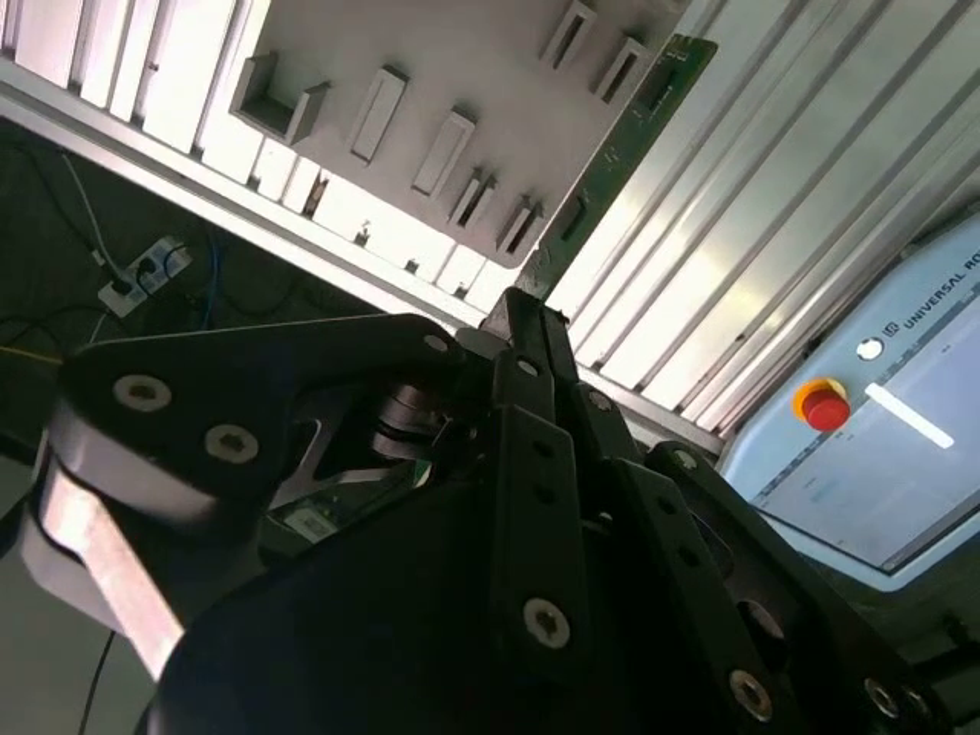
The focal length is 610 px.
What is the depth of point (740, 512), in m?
0.114
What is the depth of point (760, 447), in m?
0.462
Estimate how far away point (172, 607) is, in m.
0.064
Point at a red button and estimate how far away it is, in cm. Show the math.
Pixel: (824, 406)
Endpoints: (803, 410), (849, 410)
Apparent size = 849 − 803 = 46 px
Physical size ≈ 3.0 cm
Depth = focal length × physical size ÷ apparent size = 610 × 3.0 ÷ 46 = 39.8 cm
